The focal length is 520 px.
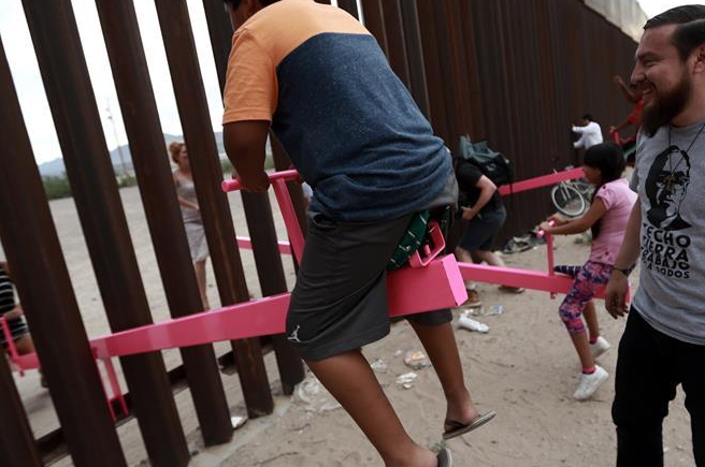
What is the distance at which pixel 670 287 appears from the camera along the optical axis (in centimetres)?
162

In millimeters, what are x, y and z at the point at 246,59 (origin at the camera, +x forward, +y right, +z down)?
(1264, -247, -411)

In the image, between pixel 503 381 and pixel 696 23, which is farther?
pixel 503 381

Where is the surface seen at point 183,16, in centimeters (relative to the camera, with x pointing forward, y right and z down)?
(284, -88, -114)

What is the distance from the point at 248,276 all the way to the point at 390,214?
6.62 meters

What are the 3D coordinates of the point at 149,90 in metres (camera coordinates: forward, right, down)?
(2.71, -1.01, -0.71)

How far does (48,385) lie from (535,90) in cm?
687

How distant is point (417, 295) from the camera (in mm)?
1454

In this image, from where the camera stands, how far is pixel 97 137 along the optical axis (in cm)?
256

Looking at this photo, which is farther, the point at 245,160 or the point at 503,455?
the point at 503,455

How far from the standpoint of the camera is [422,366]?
3.68 metres

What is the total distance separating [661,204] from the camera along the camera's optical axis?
64.5 inches

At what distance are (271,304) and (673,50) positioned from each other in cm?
150

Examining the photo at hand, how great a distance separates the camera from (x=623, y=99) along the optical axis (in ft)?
56.3

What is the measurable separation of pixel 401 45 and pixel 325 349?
140 inches

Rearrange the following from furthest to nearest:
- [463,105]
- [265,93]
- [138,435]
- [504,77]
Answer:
1. [504,77]
2. [463,105]
3. [138,435]
4. [265,93]

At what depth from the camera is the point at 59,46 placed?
2406mm

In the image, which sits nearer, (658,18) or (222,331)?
(658,18)

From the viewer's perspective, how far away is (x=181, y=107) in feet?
9.52

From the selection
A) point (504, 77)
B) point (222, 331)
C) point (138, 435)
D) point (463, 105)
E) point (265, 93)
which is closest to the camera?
point (265, 93)

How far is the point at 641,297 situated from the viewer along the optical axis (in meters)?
1.82

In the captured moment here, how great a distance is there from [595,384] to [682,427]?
51cm

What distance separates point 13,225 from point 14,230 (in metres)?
0.02
